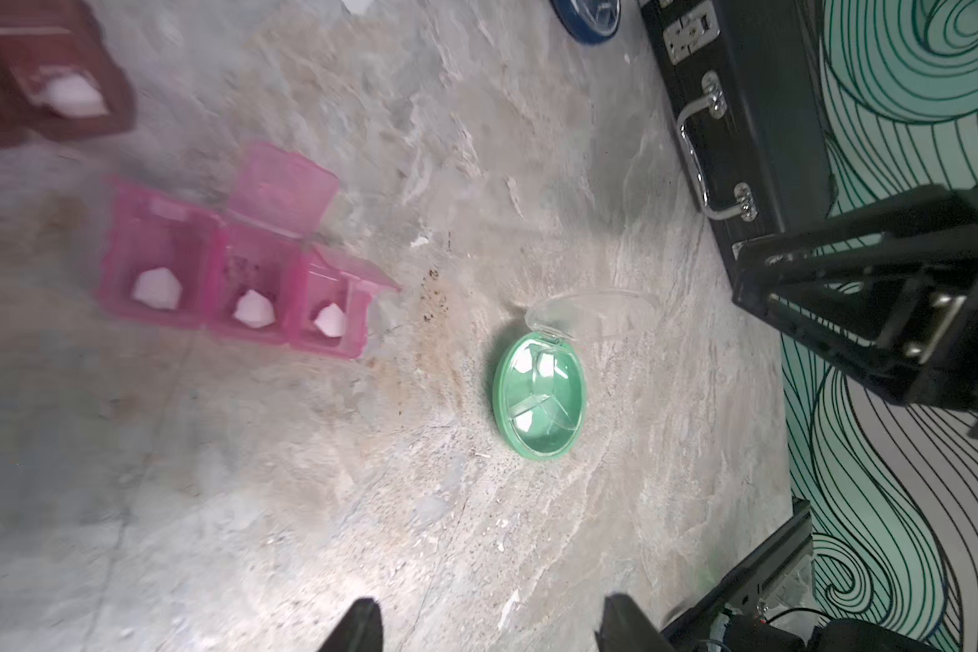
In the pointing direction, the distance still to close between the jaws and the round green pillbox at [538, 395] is 6.2 in.
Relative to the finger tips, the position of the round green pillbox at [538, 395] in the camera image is higher.
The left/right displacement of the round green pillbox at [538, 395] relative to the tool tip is 1.1 in right.
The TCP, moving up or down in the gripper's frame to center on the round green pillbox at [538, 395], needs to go 1.6 in down.
